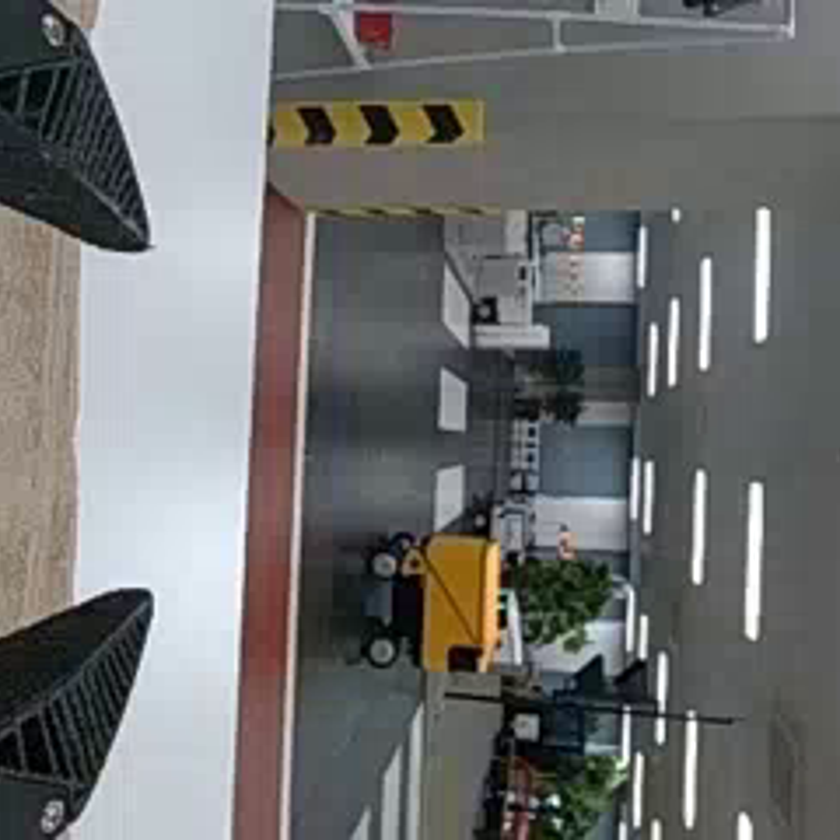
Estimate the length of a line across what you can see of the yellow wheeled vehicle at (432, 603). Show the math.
True size ≈ 73.6 cm
Endpoints: (432, 537), (432, 670)
Apparent size = 670 - 537 = 133 px
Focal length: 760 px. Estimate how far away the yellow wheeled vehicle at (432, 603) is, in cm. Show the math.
Depth = focal length * true size / apparent size = 760 * 73.6 / 133 = 420.6 cm
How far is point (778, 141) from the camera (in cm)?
216.8
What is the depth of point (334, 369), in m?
3.812
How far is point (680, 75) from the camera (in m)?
2.056
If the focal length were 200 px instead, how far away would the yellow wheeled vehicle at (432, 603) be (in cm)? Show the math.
Depth = focal length * true size / apparent size = 200 * 73.6 / 133 = 110.7 cm
